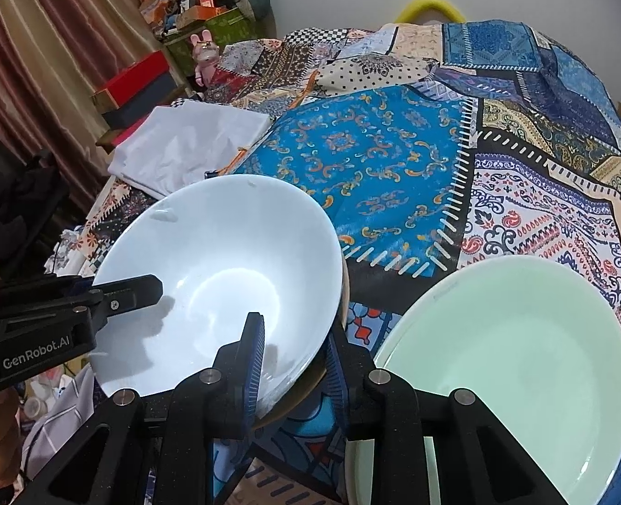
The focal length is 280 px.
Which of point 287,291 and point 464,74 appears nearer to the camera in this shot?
point 287,291

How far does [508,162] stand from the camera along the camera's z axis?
20.0 cm

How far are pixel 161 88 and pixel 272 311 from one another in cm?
101.4

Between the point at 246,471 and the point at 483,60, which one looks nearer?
the point at 246,471

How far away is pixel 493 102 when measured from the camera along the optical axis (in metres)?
0.24

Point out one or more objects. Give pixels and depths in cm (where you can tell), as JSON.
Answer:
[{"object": "patchwork cloth", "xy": [388, 156], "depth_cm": 24.7}, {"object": "green plate", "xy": [522, 363]}]

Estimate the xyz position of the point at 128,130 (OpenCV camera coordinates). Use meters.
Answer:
(-0.535, -0.368, 0.663)

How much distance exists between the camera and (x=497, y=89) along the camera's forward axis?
0.983 feet

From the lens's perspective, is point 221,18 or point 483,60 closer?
point 483,60

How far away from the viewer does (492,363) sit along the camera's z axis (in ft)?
0.41

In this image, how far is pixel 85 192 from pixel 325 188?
5.223ft

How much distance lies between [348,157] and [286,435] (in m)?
0.23

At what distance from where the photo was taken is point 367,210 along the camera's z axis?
0.22 m

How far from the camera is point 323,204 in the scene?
0.750 ft

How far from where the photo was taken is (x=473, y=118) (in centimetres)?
24.2

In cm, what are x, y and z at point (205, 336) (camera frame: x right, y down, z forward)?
(-6.0, 4.9, 15.2)

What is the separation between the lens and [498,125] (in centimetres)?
22.1

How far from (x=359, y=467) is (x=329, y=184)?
0.684 ft
